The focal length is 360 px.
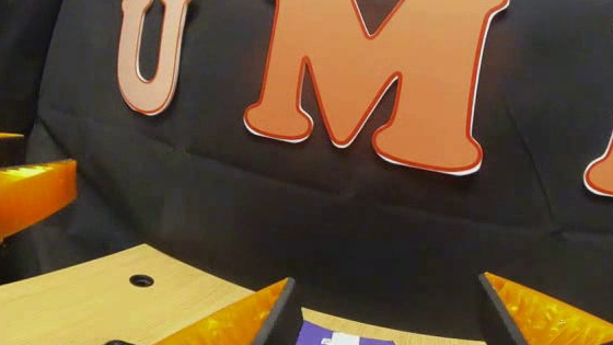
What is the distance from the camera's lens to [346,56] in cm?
17.8

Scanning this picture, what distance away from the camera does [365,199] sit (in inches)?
8.04

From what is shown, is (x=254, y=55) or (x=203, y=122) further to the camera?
(x=203, y=122)

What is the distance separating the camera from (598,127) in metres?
0.14

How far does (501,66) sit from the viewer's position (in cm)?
14.9

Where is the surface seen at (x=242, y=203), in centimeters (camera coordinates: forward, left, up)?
(24.4, 4.5, -2.5)

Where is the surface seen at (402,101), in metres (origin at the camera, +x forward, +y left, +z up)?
(0.173, -0.049, 0.042)

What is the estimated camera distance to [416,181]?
0.19 m

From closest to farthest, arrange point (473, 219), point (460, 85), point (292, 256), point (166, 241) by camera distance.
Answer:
point (460, 85) < point (473, 219) < point (292, 256) < point (166, 241)

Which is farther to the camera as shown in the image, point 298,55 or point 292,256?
point 292,256

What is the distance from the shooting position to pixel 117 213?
34.3cm

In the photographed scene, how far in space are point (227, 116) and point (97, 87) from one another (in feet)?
0.64

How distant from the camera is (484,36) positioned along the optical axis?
14.7 centimetres

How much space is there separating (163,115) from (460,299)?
26.1 centimetres

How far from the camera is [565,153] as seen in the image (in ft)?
0.49

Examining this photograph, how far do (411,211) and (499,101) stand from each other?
0.09 metres

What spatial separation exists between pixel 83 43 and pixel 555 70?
43.6 centimetres

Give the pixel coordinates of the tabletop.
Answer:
(57,324)
